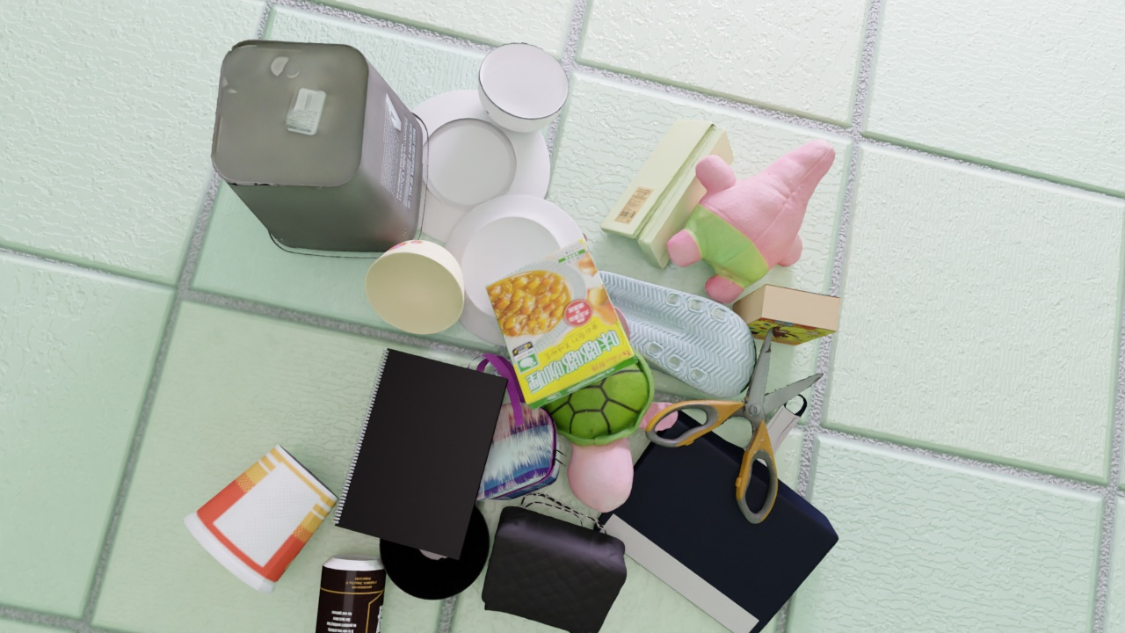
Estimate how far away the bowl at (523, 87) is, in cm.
101.8
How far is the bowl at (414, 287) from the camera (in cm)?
96.8
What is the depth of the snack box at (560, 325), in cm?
92.6
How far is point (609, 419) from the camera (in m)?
0.901
